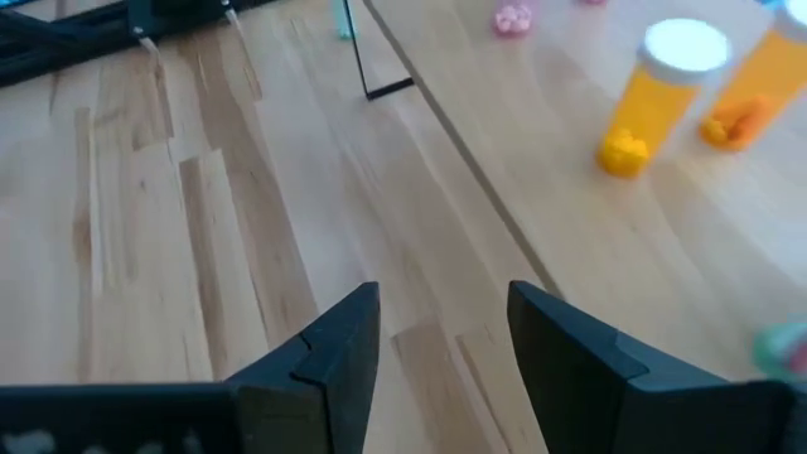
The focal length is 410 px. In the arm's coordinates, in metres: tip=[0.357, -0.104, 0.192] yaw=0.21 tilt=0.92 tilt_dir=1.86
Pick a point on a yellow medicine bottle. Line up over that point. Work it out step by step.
Yellow medicine bottle: at (685, 46)
Going straight down, the gripper lands at: (455, 409)
Offset right in the picture ≈ 0.082 m
Offset up in the picture ≈ 0.083 m
Picture right, in the arm's axes = (cos(yaw), sin(yaw)) = (cos(0.21), sin(0.21)) = (0.978, 0.208)
Picture up, in the arm's axes = (-sin(yaw), cos(yaw)) = (-0.208, 0.978)
Move = offset right × picture right + offset up × picture up = 0.082 × (0.978, 0.208) + 0.083 × (-0.208, 0.978) = (0.063, 0.098) m
New position = tip + move = (0.357, -0.104) + (0.063, 0.098) = (0.420, -0.006) m
Distance to move = √(0.063² + 0.098²) = 0.117 m
Lined up to begin with (within 0.02 m)? 0.117 ≥ 0.02, so no
